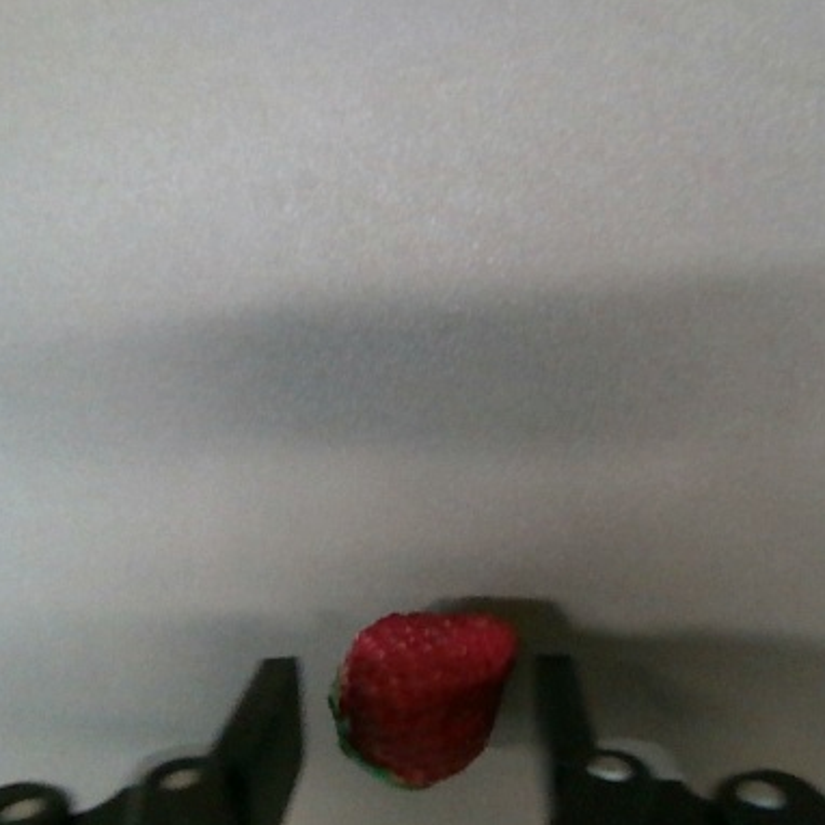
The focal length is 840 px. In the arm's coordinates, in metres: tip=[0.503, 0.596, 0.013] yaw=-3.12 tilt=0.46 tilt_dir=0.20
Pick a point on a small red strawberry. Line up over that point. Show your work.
Small red strawberry: at (420, 677)
Where the gripper would land: (416, 702)
Offset right in the image ≈ 0.008 m
Offset up in the image ≈ 0.015 m
Image right, in the arm's axes = (cos(yaw), sin(yaw)) = (cos(-3.12), sin(-3.12)) = (-1.000, -0.022)
Image up, in the arm's axes = (-sin(yaw), cos(yaw)) = (0.022, -1.000)
Move = offset right × image right + offset up × image up = 0.008 × (-1.000, -0.022) + 0.015 × (0.022, -1.000) = (-0.008, -0.015) m
Goal = tip + move = (0.503, 0.596) + (-0.008, -0.015) = (0.495, 0.581) m
Distance to move = √((-0.008)² + (-0.015)²) = 0.017 m
Lined up before the move (within 0.02 m)? 0.017 < 0.02, so yes
